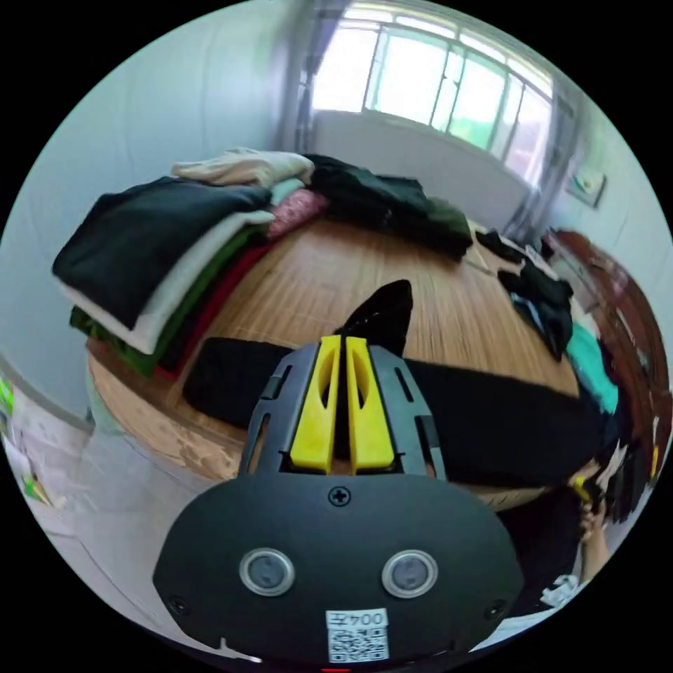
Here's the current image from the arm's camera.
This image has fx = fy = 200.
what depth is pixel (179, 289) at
Roughly 0.22 m from the viewpoint.

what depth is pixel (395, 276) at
Roughly 0.53 m from the viewpoint.

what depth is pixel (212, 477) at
Roughly 0.25 m from the viewpoint.

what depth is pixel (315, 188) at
Roughly 0.63 m from the viewpoint.

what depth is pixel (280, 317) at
Roughly 0.40 m from the viewpoint.

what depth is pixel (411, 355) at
Roughly 0.38 m from the viewpoint.

